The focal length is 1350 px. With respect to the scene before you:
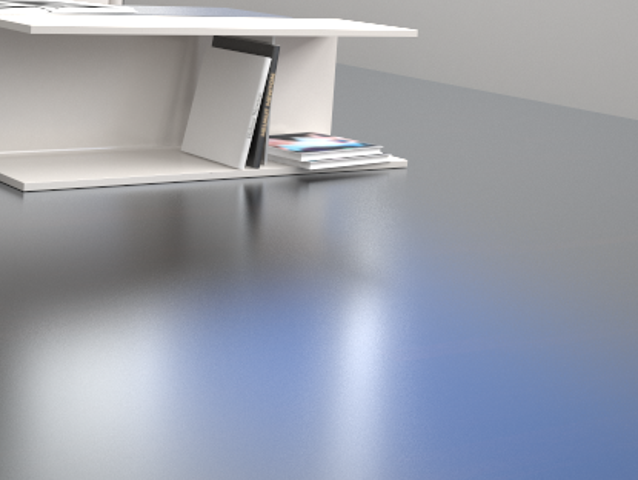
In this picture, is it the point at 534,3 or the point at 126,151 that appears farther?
the point at 534,3

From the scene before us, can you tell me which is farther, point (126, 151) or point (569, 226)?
point (126, 151)

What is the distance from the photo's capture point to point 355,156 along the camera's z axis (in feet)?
9.89

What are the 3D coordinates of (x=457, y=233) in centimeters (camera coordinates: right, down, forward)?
(25, -1, 246)

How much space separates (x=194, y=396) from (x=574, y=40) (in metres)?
3.27

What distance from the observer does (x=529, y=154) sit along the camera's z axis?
346 centimetres

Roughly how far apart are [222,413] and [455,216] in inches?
48.1

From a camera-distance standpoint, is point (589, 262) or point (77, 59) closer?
point (589, 262)

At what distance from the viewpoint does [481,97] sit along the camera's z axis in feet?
15.3

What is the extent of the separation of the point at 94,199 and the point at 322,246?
49 centimetres

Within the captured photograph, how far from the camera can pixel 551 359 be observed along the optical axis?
1761mm

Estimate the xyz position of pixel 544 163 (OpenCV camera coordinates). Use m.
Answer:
(0.54, -0.19, 3.33)

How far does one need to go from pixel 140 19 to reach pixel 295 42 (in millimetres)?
503

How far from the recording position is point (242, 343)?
1.72m

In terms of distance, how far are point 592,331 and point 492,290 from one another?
0.22 m

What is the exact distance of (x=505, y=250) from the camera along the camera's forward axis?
2358mm

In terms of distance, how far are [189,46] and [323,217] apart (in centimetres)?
71

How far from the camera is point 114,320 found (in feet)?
5.79

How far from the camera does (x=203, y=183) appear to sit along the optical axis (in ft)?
9.00

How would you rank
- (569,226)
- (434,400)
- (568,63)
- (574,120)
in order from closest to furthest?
1. (434,400)
2. (569,226)
3. (574,120)
4. (568,63)

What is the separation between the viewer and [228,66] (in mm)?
2908

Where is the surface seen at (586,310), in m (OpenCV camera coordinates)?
(0.38, 0.10, 2.01)

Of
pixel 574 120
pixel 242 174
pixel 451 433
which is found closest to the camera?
pixel 451 433
